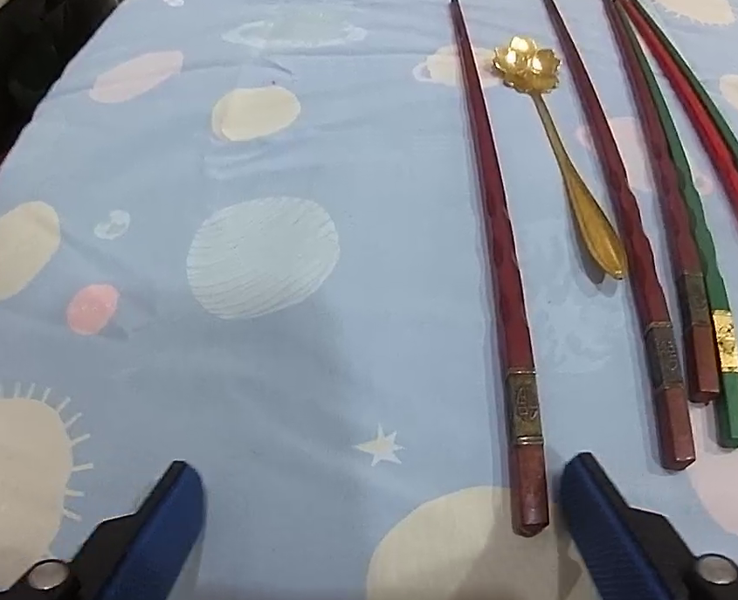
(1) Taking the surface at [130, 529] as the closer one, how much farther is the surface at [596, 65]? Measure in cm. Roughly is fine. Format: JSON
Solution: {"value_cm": 12}
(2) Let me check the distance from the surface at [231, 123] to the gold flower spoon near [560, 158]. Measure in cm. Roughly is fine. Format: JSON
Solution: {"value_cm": 12}
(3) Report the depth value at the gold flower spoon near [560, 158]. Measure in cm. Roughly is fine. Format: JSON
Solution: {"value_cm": 17}
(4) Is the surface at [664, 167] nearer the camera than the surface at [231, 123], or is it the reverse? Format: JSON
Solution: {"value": "surface at [664, 167]"}
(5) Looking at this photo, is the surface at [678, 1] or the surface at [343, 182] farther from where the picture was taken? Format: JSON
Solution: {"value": "surface at [678, 1]"}
